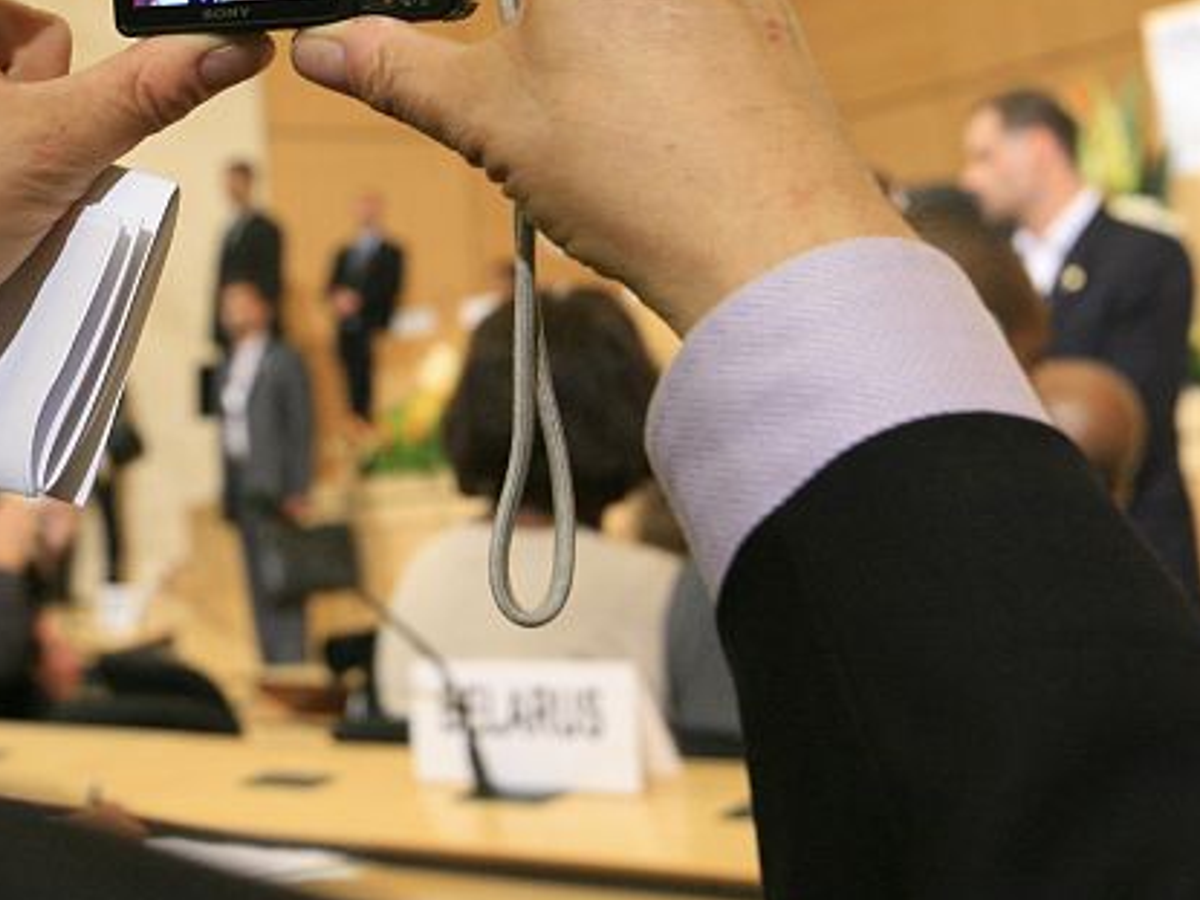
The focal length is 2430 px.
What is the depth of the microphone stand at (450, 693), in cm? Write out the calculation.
Opposite edges: (356, 588), (530, 801)
Actual size ≈ 29.2 cm
Apparent size = sqrt((530 - 356)^2 + (801 - 588)^2) = 275 px
Distance = focal length * actual size / apparent size = 2430 * 29.2 / 275 = 258.0 cm
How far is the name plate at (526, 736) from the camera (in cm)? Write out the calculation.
Opposite edges: (408, 731), (670, 735)
Actual size ≈ 27.3 cm
Apparent size = sqrt((670 - 408)^2 + (735 - 731)^2) = 262 px
Distance = focal length * actual size / apparent size = 2430 * 27.3 / 262 = 253.2 cm
